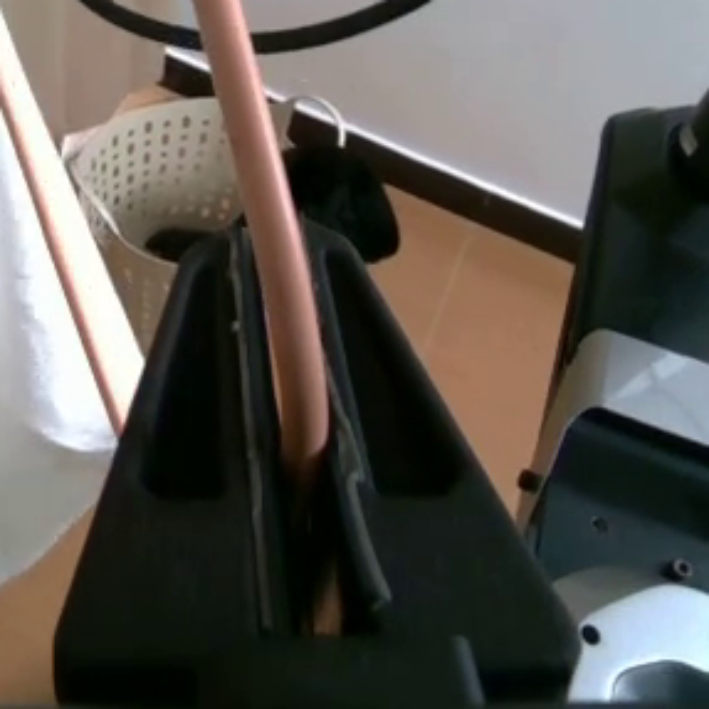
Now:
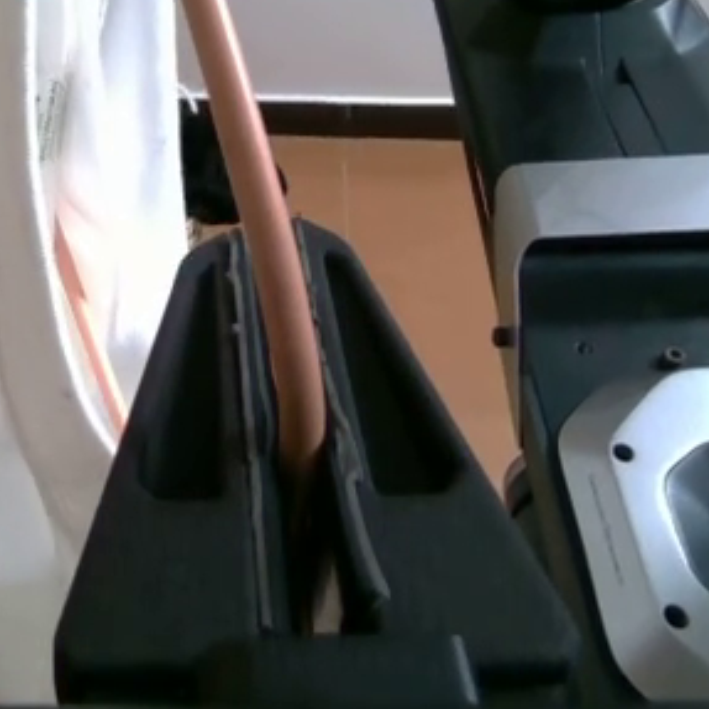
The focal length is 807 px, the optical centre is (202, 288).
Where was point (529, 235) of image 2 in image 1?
[592, 400]
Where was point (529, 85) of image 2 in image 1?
[657, 259]
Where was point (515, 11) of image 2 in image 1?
[674, 184]
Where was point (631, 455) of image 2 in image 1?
[596, 640]
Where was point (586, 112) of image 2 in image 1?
[700, 308]
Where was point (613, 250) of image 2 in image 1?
[667, 447]
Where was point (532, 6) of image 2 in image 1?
[692, 187]
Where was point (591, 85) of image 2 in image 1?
out of view
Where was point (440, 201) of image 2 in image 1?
[540, 319]
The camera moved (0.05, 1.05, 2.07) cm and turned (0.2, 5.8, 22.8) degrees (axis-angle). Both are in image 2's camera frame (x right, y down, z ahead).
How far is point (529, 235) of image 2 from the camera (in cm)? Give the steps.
Same point in image 1: (592, 400)
Lens distortion: small
Without the rotation = (592, 400) rotated by (-0.2, -5.8, -22.8) degrees = (510, 260)
Disparity in y = 260 - 235 = 25 px
Pixels from centre = 260 - 288 = -28 px
Depth = (focal length * move down - pixels from centre * move ahead) / disparity = (807 * 1.05 - (-28) * 2.07) / 25 = (847.35 - (-57.96)) / 25 = 905.31 / 25 = 36.2 cm
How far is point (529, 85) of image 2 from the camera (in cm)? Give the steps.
Same point in image 1: (657, 259)
Lens distortion: small
Without the rotation = (657, 259) rotated by (-0.2, -5.8, -22.8) degrees = (513, 113)
Disparity in y = 113 - 85 = 28 px
Pixels from centre = 113 - 288 = -175 px
Depth = (focal length * move down - pixels from centre * move ahead) / disparity = (807 * 1.05 - (-175) * 2.07) / 28 = (847.35 - (-362.25)) / 28 = 1209.6 / 28 = 43.2 cm
